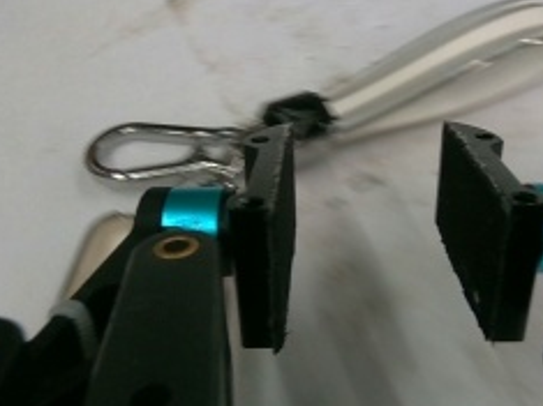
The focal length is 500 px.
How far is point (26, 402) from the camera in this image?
62mm

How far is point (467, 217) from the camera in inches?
3.42

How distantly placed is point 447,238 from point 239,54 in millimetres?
93

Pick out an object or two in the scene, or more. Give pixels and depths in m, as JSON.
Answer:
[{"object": "keychain strap", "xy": [440, 74], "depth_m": 0.139}]

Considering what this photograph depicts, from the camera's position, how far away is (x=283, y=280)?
8.6cm

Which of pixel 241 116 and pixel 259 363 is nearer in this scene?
pixel 259 363

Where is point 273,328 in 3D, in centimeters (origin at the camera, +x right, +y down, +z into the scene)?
(0.1, 2.1, 8.6)

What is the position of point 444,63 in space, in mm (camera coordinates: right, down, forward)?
(50, -40, 139)

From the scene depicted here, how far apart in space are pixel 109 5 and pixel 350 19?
8.5 centimetres

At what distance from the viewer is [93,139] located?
15.3cm

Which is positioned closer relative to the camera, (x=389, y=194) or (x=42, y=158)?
(x=389, y=194)

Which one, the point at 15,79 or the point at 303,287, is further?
the point at 15,79

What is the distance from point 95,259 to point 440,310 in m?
0.09

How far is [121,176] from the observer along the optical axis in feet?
0.47

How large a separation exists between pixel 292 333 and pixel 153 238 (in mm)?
49

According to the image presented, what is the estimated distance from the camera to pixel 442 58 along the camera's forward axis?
0.458 ft

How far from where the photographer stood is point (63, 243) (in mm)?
137

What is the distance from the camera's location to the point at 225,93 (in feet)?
0.51
